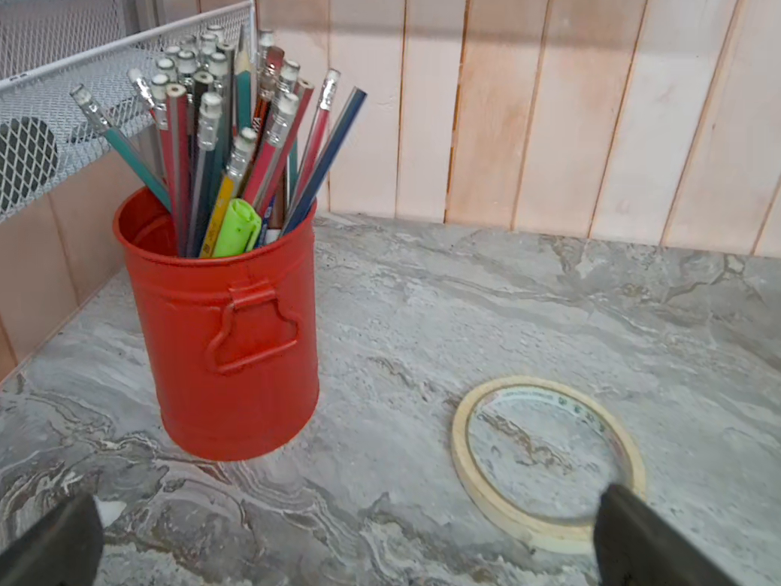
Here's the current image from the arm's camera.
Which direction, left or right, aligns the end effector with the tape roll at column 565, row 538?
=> right
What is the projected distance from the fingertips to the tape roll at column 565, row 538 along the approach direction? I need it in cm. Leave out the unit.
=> 7.5
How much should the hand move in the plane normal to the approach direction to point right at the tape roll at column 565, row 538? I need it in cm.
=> right 9.5, down 12.4
